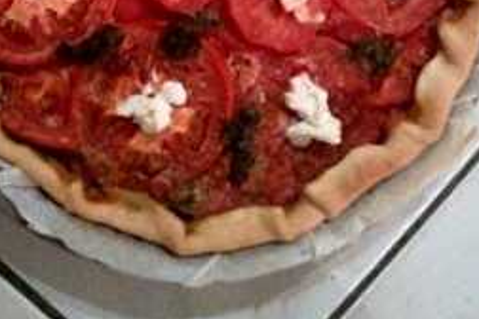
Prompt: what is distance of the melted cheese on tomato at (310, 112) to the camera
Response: About 83.4 centimeters.

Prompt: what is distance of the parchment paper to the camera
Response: About 83.4 centimeters.

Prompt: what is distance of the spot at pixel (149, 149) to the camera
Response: About 83.2 centimeters.

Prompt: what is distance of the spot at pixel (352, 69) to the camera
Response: About 84.6 centimeters.

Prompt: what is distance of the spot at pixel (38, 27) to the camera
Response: About 82.6 centimeters.

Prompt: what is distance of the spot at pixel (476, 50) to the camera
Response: About 84.9 centimeters.

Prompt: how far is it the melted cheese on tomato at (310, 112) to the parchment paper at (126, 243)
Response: The distance is about 9.4 centimeters.

